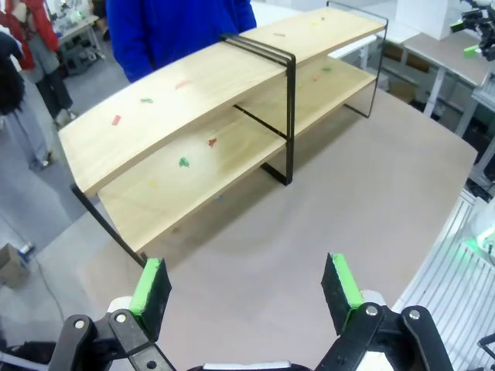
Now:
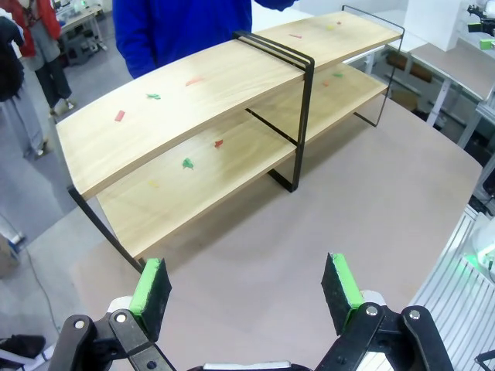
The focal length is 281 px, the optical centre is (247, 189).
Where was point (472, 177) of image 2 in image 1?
[467, 162]
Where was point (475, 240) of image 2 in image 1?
[473, 225]
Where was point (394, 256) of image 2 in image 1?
[390, 242]
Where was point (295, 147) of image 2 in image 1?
[285, 141]
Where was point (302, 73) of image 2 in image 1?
[284, 69]
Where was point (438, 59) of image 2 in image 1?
[432, 48]
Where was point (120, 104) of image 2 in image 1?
[116, 109]
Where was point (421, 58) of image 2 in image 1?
[414, 48]
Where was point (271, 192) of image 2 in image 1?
[267, 187]
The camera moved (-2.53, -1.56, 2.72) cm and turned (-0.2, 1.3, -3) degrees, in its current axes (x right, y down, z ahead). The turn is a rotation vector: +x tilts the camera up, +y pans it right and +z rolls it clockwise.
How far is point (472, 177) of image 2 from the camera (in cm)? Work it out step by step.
In image 1: (467, 162)
Lens distortion: too large to triangulate
Depth ≈ 71.7 cm
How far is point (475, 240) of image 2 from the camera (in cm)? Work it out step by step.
In image 1: (473, 225)
Lens distortion: too large to triangulate
Depth ≈ 70.2 cm
